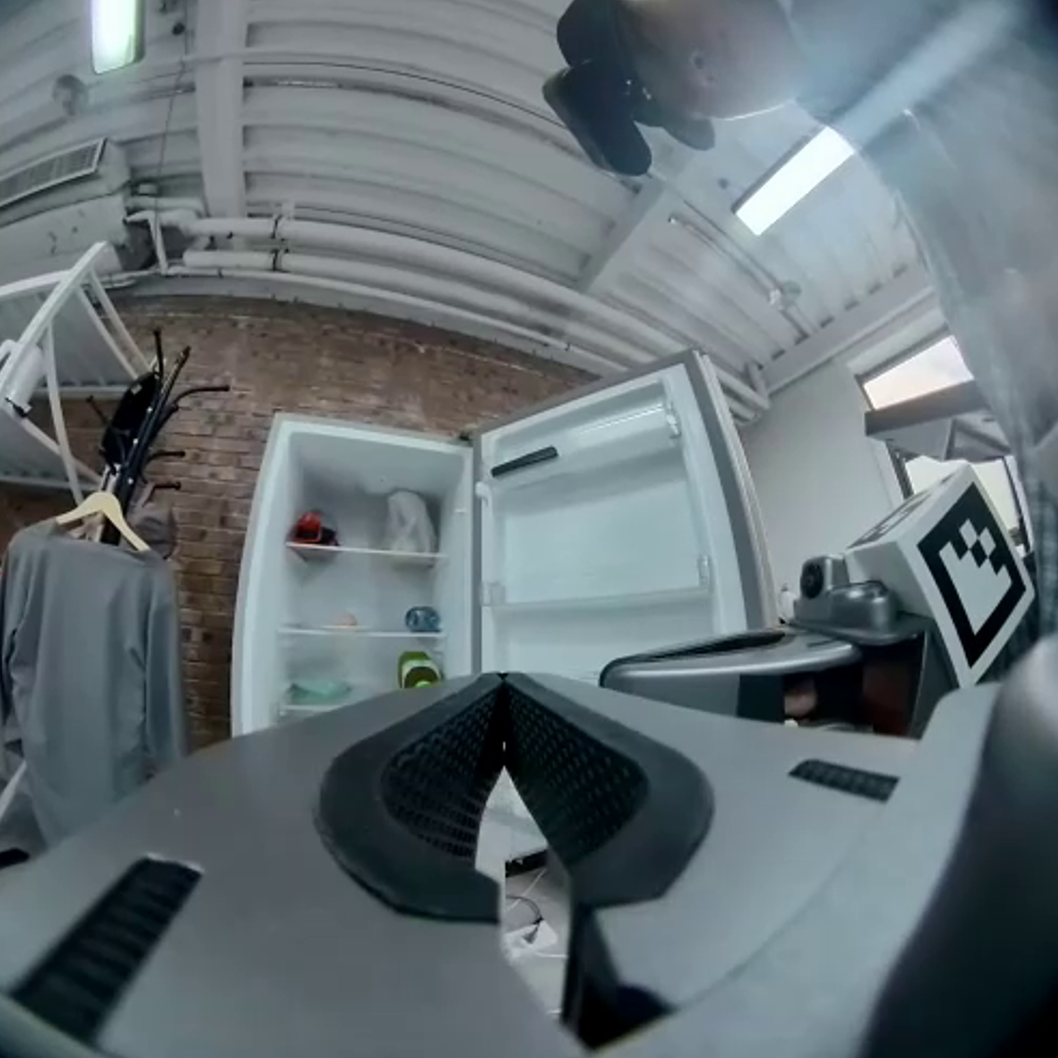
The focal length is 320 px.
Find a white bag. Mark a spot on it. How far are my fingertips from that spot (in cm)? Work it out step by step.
Where the fingertips would meet: at (526, 658), depth ≈ 11.0 cm
White bag: at (407, 515), depth ≈ 92.0 cm
Ahead = object depth − fingertip depth = 92.0 − 11.0 = 81.0 cm
Right of the fingertips ≈ -29.0 cm
Down from the fingertips ≈ -3.9 cm
Straight-line distance = √(ahead² + right² + down²) = √(81.0² + (-29.0)² + (-3.9)²) = 86.1 cm
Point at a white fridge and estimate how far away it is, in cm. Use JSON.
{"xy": [598, 530], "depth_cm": 50.2}
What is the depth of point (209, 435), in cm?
102.9
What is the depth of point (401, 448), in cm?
74.2
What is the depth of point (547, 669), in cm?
49.5
